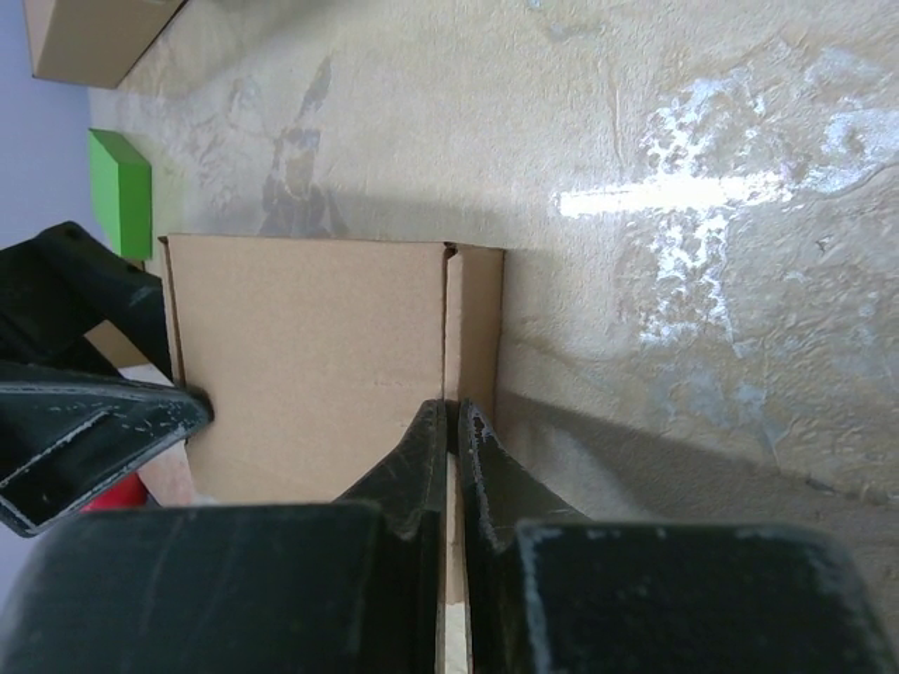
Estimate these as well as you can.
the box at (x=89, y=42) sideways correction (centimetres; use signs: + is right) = -26.9
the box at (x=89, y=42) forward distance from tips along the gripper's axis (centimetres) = 34.1
